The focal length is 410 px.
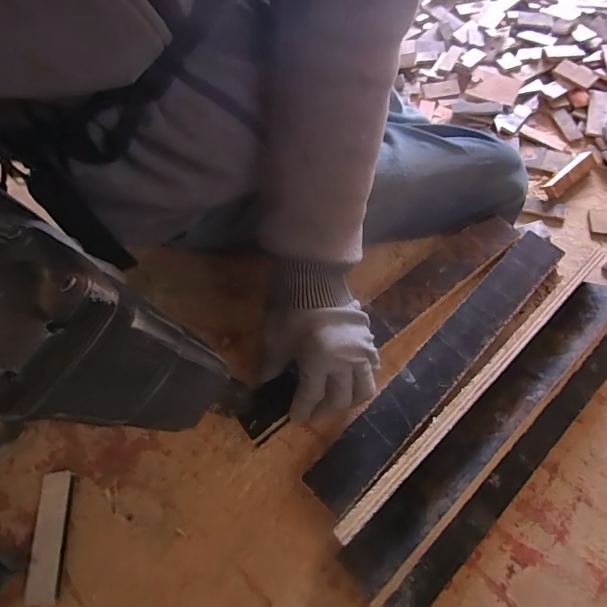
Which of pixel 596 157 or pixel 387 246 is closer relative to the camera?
pixel 387 246

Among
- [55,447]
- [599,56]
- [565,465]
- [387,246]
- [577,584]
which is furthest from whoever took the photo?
[599,56]

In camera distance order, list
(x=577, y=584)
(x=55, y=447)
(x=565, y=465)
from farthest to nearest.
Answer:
1. (x=55, y=447)
2. (x=565, y=465)
3. (x=577, y=584)

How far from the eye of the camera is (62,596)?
0.37m

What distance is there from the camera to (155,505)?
397 millimetres

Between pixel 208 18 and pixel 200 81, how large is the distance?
0.05 m

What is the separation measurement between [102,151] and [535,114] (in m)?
1.58

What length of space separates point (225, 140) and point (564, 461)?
1.377ft

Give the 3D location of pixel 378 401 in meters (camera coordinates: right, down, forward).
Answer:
(0.074, 0.095, 0.401)

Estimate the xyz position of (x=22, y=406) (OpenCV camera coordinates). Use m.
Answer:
(-0.119, 0.044, 0.187)

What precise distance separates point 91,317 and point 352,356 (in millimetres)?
212

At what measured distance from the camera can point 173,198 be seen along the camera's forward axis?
36.4cm

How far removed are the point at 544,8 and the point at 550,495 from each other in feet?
6.56

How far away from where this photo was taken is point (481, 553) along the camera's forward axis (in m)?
0.35

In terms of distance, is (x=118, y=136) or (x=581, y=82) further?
(x=581, y=82)

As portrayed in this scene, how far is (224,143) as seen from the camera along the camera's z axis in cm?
35.5

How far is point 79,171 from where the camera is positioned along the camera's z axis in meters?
0.33

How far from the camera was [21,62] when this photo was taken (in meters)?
0.20

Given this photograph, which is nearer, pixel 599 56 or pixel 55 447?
pixel 55 447

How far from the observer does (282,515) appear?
1.240ft

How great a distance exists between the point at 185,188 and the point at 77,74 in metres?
0.15

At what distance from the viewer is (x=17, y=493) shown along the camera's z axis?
42.2cm

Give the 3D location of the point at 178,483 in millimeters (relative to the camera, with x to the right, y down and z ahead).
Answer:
(-116, 167, 404)
